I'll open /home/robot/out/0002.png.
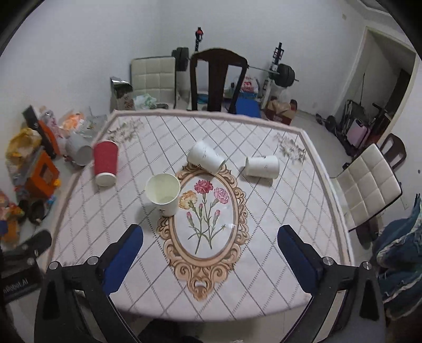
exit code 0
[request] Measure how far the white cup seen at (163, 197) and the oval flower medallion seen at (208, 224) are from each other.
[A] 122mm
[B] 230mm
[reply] A
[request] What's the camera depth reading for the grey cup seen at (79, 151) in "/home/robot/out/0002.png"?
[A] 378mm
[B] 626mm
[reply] A
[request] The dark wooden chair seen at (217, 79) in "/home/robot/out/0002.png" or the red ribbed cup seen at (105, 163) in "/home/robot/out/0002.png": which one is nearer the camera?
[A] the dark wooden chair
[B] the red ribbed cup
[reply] B
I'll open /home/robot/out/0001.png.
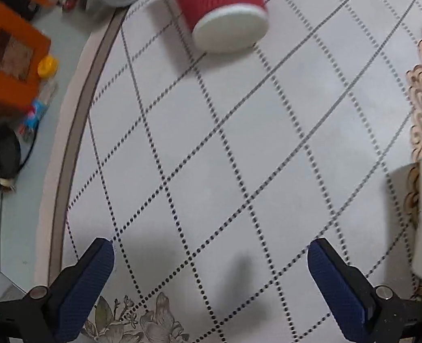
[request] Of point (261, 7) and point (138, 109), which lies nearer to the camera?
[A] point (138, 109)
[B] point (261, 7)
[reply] B
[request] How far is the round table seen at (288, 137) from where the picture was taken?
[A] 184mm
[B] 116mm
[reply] A
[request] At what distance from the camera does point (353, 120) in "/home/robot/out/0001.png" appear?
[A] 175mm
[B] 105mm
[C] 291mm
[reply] A
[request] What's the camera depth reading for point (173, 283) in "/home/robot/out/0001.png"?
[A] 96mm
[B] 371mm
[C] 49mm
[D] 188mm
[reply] D
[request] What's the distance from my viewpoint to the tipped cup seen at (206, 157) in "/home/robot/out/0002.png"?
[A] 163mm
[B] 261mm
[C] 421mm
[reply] C
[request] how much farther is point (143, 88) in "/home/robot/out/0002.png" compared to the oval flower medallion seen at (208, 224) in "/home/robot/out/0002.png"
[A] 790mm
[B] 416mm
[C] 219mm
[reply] A
